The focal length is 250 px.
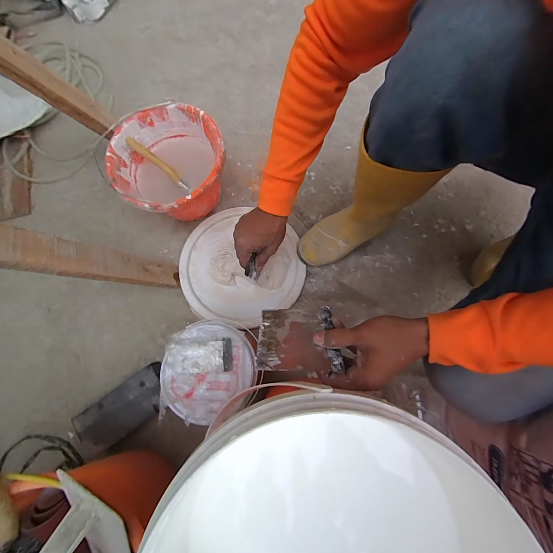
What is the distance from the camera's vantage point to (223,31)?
801mm

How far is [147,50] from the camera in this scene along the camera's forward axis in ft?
2.584

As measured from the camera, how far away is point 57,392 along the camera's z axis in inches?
22.12

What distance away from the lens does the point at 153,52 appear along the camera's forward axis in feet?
2.582

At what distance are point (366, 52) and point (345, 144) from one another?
15.77 inches

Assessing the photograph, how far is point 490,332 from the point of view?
0.259m

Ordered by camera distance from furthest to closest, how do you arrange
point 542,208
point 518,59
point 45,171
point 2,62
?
1. point 45,171
2. point 2,62
3. point 542,208
4. point 518,59

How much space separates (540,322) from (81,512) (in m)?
0.538

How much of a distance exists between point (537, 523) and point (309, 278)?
478 millimetres

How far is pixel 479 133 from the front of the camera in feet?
0.699

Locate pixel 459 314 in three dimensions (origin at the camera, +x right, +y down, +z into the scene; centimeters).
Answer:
(20.2, 4.1, 27.9)

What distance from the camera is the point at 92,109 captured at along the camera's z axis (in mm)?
544

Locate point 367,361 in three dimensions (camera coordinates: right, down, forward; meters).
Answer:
(0.101, 0.094, 0.279)

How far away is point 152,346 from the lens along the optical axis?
58.4cm

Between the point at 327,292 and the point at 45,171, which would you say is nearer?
the point at 327,292

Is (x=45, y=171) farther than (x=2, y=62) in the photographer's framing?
Yes

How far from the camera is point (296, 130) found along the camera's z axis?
37.2cm

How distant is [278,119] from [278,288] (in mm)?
342

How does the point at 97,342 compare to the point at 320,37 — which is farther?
the point at 97,342

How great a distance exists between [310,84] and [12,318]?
0.804 meters

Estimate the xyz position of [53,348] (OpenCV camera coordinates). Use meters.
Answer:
(-0.514, 0.165, 0.583)

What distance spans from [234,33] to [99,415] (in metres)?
1.118

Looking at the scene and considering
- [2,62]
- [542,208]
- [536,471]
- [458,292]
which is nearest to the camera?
[536,471]
